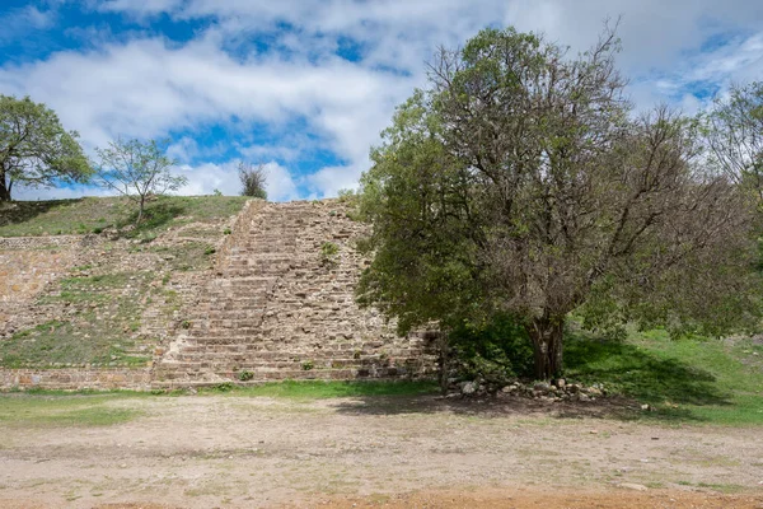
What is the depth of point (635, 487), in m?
6.199
